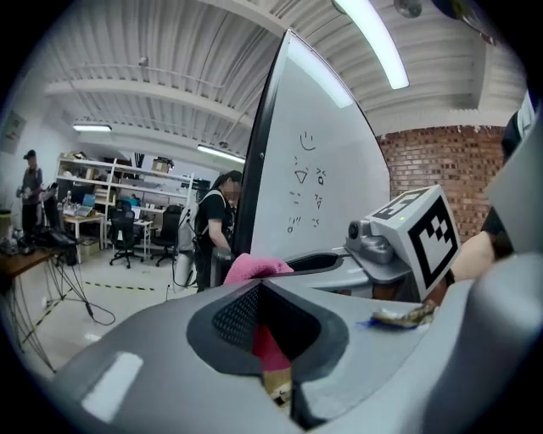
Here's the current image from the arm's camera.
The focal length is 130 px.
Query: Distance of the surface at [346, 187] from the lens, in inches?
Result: 10.8 inches
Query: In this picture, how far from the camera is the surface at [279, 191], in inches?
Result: 6.3 inches
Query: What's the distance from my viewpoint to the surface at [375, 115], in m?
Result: 1.185 meters
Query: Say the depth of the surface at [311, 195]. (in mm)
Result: 198 millimeters
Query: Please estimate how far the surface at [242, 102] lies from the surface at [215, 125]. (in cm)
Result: 87.4 centimeters
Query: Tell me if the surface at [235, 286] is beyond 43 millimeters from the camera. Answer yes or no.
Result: Yes
